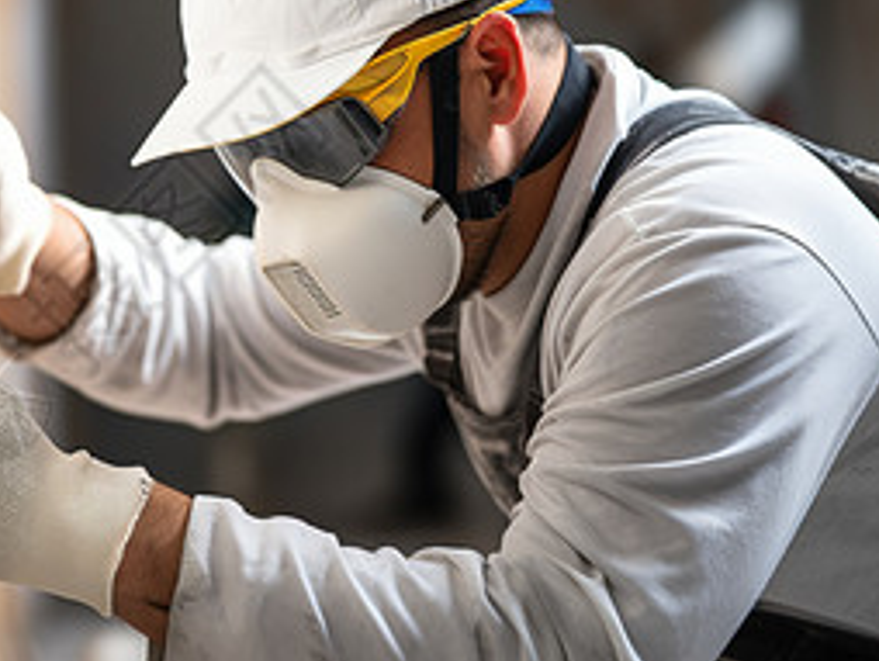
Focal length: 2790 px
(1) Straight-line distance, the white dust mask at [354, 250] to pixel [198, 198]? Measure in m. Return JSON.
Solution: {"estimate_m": 0.15}
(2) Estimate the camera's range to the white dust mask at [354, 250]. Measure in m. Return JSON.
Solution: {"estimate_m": 1.52}
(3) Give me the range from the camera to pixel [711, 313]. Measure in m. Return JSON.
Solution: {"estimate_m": 1.42}
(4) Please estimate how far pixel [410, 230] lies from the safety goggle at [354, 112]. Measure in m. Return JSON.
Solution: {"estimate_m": 0.08}
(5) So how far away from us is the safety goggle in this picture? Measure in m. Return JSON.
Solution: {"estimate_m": 1.49}
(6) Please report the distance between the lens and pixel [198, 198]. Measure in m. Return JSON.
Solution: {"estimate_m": 1.64}
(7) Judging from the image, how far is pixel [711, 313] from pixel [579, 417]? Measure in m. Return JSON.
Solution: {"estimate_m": 0.09}
